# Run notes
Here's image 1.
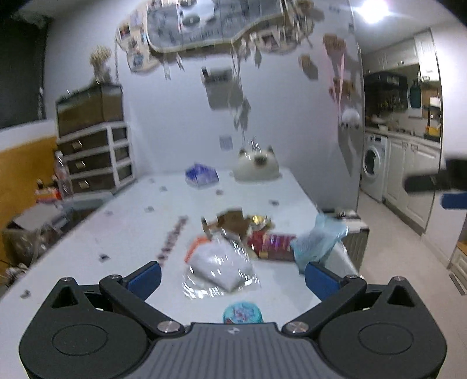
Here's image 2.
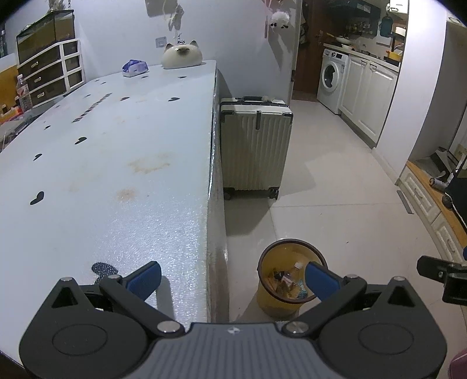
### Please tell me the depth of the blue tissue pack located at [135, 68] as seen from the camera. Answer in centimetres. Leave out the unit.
69.9

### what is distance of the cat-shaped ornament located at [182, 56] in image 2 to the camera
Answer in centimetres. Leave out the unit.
70.9

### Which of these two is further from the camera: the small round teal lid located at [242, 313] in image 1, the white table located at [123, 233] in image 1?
white table

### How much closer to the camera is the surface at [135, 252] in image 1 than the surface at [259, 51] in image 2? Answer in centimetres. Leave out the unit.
44.2

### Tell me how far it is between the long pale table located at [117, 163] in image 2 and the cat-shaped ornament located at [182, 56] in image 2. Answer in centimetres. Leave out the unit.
73.8

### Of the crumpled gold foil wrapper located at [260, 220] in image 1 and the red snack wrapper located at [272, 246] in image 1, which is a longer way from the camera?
crumpled gold foil wrapper

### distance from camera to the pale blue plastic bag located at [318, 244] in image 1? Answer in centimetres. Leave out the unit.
31.6

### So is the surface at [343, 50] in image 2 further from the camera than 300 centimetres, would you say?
no

